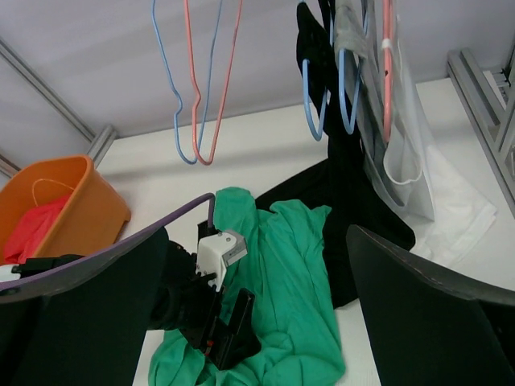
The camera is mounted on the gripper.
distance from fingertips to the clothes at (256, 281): 380 millimeters
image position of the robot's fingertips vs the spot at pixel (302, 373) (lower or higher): higher
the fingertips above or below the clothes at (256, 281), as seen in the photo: above
